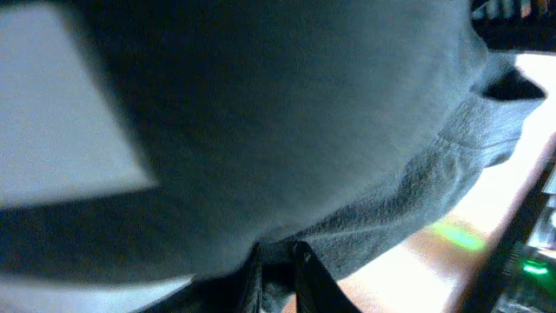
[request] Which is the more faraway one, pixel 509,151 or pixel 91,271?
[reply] pixel 509,151
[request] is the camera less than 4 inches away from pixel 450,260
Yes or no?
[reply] no
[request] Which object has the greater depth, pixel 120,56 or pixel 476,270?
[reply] pixel 476,270
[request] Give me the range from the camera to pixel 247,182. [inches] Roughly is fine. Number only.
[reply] 5
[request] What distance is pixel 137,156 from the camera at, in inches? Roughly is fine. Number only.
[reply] 5
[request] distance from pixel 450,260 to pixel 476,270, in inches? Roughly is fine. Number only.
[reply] 3
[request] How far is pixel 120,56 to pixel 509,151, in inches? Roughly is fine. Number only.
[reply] 13
